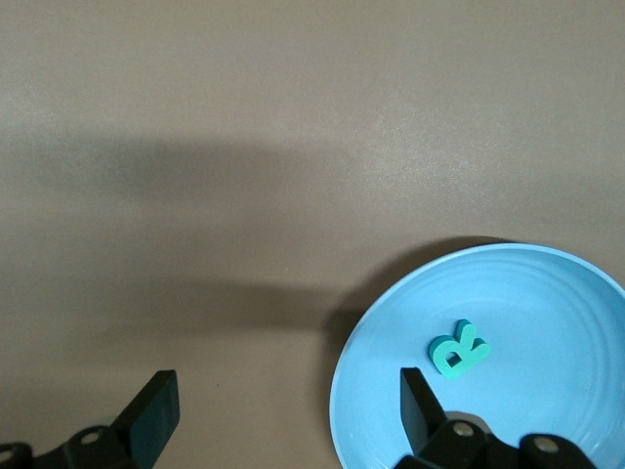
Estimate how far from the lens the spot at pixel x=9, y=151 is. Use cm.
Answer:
21.3 centimetres
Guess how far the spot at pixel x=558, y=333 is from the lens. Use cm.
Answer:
23.8 centimetres
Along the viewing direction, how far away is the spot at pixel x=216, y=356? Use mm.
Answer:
240 millimetres
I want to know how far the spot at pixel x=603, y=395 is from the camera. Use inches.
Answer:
9.5 inches
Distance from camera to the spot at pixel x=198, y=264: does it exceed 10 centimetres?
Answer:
Yes
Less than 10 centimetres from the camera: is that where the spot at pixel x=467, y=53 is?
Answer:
No
